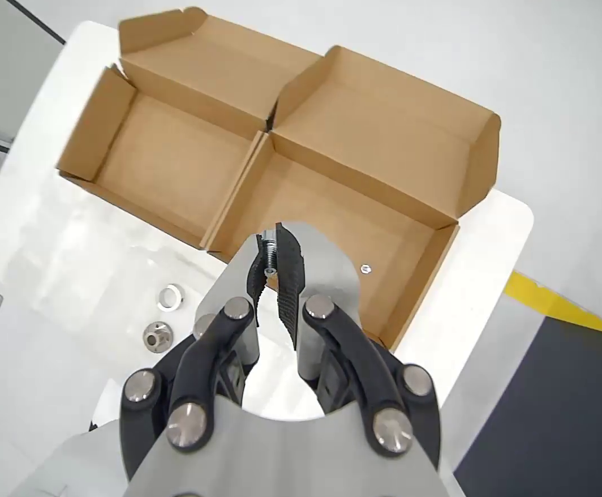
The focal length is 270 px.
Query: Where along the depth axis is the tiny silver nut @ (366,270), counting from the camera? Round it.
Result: Approx. 0.46 meters
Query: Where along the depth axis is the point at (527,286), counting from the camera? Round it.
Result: Approx. 1.10 meters
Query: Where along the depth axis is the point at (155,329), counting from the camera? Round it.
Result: Approx. 0.47 meters
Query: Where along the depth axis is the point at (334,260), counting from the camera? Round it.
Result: Approx. 0.10 meters
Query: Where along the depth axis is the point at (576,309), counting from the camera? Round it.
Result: Approx. 1.08 meters
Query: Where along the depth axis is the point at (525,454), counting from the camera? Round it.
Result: Approx. 0.84 meters
